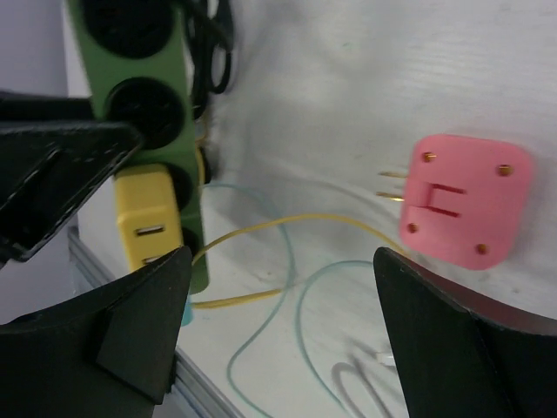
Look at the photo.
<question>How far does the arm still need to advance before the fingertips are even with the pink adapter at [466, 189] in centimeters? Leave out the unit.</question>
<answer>3.6</answer>
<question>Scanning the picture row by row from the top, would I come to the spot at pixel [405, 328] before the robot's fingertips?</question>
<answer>no</answer>
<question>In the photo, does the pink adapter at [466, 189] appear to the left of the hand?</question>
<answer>no</answer>
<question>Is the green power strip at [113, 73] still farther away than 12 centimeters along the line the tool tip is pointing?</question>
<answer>no</answer>
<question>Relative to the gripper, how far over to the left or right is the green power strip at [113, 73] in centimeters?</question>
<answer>left 7.7</answer>
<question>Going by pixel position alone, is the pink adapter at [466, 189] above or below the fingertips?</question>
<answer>above</answer>
